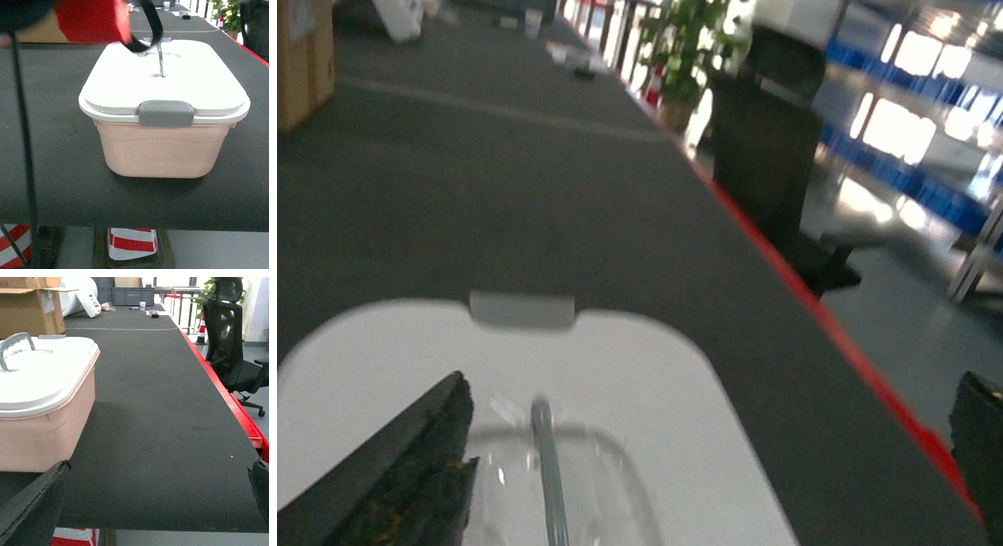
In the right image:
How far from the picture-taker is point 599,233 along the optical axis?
3.065 feet

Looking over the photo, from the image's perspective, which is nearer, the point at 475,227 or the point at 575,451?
the point at 575,451

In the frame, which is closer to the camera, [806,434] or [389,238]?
[806,434]

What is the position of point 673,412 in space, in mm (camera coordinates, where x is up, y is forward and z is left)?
(-79, 324, -19)

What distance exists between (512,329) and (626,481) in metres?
0.114

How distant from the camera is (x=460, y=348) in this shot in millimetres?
315

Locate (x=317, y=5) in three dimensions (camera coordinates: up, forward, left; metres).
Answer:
(0.443, 0.961, 0.532)

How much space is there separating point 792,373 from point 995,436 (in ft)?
2.191

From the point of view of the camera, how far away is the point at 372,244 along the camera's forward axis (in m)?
0.728

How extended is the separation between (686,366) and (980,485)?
270 mm

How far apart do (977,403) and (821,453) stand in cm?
56.1

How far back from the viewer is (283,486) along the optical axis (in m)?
0.227

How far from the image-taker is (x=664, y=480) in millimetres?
285

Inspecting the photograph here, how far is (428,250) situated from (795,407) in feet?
1.646

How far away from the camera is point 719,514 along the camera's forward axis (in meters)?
0.276

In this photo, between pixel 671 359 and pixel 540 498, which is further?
pixel 671 359

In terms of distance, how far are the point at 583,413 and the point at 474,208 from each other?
0.651 meters

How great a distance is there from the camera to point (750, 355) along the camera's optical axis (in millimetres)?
742

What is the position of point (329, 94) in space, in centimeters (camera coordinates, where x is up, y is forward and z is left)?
(33.9, 110.4, 59.0)

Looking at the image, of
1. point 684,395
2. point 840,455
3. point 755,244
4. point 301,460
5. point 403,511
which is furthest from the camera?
point 755,244

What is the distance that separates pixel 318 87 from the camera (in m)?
1.041

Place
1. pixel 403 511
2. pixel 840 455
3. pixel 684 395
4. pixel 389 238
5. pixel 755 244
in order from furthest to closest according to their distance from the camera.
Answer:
1. pixel 755 244
2. pixel 389 238
3. pixel 840 455
4. pixel 684 395
5. pixel 403 511

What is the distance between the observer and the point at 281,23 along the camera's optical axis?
2.768 ft
